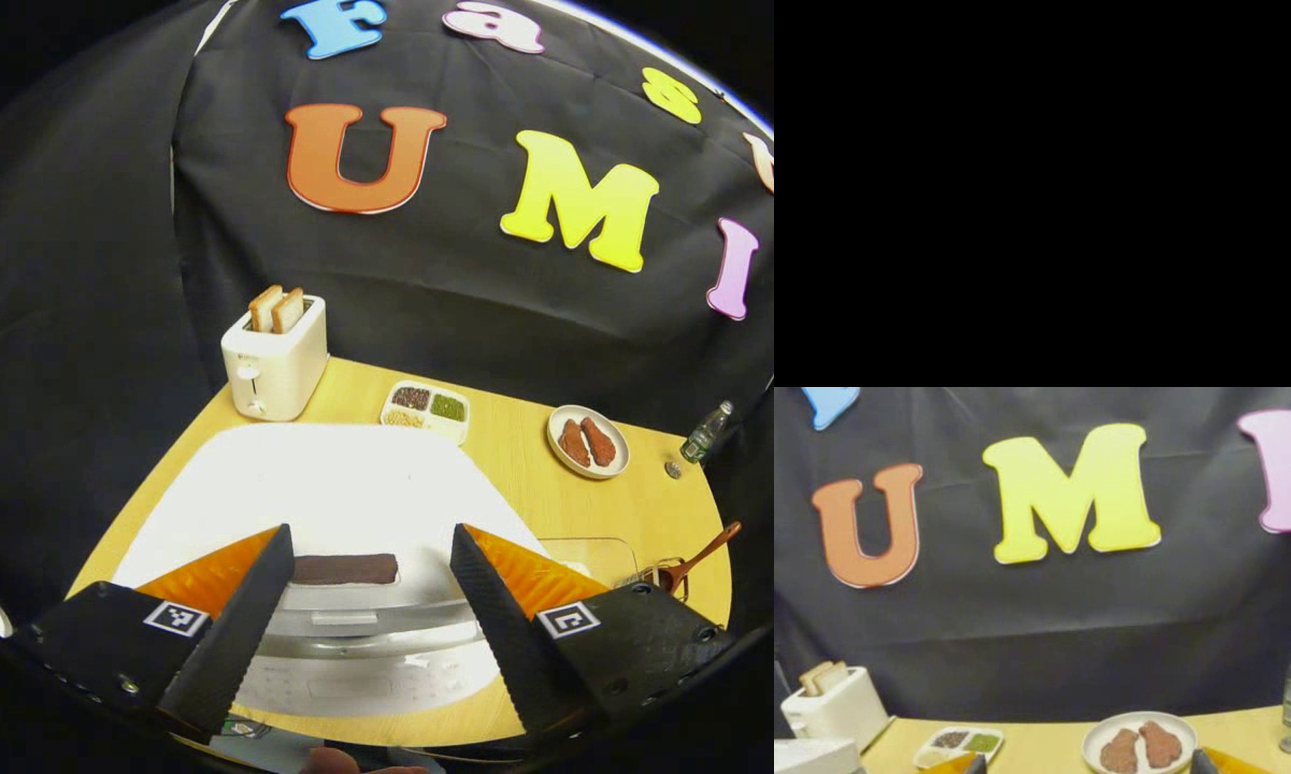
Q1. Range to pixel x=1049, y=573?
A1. 86 cm

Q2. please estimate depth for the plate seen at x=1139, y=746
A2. 62 cm

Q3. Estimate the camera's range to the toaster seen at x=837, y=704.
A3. 71 cm

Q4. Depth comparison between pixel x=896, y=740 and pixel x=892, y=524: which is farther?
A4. Pixel x=892, y=524

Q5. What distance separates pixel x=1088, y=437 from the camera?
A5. 82 cm

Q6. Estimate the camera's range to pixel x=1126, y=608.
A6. 82 cm

